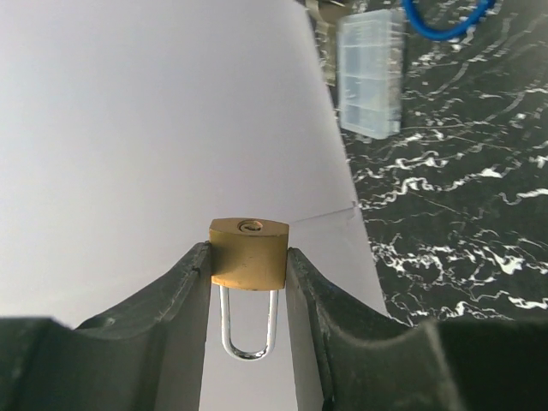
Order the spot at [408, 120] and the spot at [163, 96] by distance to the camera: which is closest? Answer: spot at [408, 120]
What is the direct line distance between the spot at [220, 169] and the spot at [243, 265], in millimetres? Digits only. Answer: 670
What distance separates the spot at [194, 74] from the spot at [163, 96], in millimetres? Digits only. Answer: 85
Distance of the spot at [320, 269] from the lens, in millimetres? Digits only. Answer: 833
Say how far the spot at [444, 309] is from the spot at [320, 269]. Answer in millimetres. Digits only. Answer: 266
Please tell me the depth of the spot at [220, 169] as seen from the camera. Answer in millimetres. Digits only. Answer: 790
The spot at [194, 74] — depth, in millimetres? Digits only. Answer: 795
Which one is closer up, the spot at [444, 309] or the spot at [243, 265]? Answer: spot at [243, 265]
